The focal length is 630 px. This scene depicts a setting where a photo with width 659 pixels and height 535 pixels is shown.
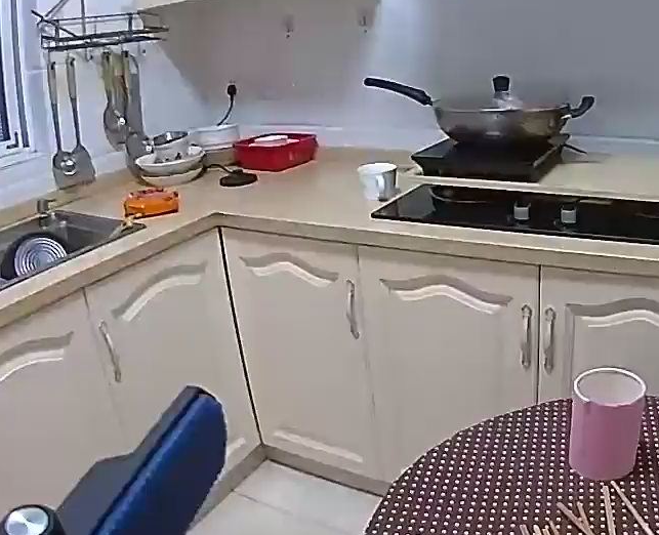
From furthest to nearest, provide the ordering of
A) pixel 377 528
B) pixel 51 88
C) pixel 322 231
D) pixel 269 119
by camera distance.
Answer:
pixel 269 119
pixel 51 88
pixel 322 231
pixel 377 528

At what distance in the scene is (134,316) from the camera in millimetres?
1335

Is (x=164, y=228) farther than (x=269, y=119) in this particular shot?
No

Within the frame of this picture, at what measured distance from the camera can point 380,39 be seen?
5.663ft

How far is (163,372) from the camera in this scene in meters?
1.420

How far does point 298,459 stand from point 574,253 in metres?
1.013

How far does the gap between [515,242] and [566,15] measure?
2.284ft

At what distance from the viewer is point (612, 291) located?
104.3 cm

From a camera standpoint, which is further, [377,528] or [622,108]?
[622,108]

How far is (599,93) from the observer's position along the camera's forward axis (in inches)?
56.55

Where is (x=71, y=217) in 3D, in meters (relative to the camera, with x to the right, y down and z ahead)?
(-0.685, -0.114, 1.563)

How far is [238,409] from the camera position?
1.669 m

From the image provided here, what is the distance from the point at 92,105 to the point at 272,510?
1243mm

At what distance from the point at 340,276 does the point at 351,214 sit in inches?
5.40

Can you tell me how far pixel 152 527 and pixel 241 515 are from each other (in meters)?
1.629

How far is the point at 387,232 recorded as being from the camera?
4.123 ft

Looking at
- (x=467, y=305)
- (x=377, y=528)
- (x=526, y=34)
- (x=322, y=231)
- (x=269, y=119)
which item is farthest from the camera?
(x=269, y=119)

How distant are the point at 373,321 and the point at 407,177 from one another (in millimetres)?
338

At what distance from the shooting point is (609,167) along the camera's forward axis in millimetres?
1263

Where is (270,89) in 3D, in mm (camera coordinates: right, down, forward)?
(-208, -572, 2013)

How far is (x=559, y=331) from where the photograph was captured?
113.2 cm

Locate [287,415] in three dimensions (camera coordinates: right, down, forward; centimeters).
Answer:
(-12.1, 39.1, 165.5)

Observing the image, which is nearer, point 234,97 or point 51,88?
point 51,88
